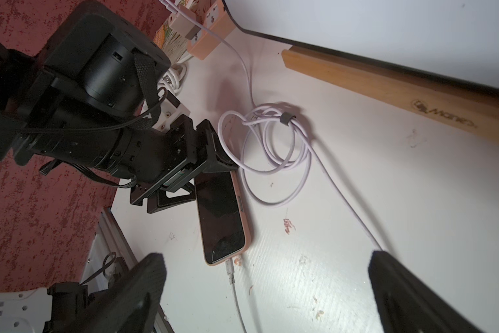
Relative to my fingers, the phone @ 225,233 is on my left.
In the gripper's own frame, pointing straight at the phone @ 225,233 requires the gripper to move down.
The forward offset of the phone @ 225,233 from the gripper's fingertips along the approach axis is 0.148m.
